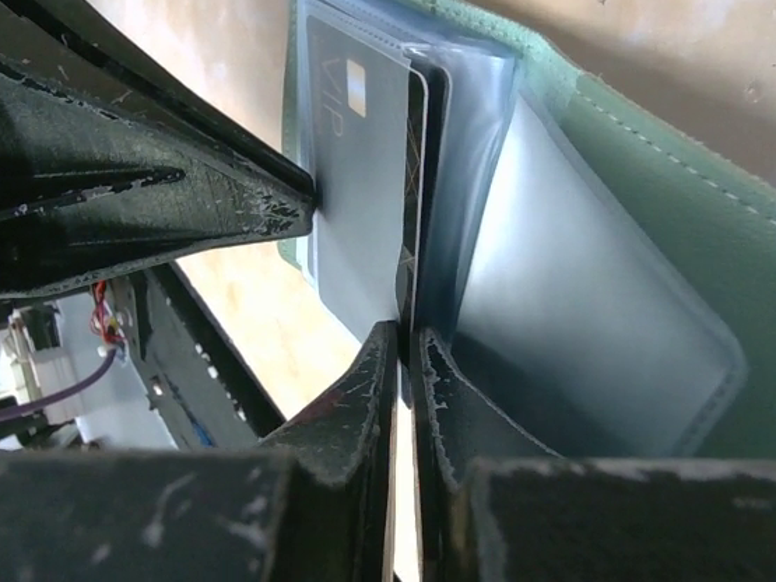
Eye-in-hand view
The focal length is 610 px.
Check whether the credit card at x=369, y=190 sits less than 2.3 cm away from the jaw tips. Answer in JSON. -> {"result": false}
